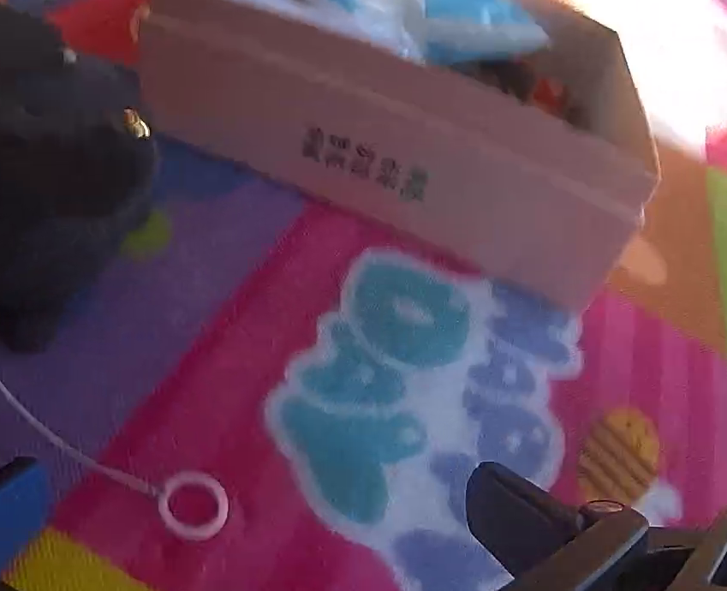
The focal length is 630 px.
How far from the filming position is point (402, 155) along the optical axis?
0.22 metres

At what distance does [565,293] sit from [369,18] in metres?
0.16

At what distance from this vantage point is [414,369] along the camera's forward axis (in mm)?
204

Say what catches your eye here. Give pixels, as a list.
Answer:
- white ring [164,505]

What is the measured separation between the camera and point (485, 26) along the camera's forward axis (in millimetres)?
298

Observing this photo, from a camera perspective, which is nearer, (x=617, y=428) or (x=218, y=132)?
(x=617, y=428)

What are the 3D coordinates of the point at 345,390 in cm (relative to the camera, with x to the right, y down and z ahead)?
(-0.5, 2.8, 19.0)

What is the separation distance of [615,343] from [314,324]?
12.5 cm

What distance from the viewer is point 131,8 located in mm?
335

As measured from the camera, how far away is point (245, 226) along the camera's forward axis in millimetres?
226

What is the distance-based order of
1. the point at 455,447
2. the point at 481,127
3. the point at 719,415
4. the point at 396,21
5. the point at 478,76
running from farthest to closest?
the point at 478,76
the point at 396,21
the point at 719,415
the point at 481,127
the point at 455,447

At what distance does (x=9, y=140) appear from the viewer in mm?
126

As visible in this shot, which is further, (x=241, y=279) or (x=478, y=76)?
(x=478, y=76)

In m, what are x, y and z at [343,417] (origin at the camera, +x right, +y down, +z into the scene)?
(-0.005, 0.035, 0.183)

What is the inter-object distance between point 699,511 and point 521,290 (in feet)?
0.36

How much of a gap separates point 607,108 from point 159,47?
0.21 meters

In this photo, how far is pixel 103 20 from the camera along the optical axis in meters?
0.32

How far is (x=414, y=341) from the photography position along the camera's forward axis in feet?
0.70
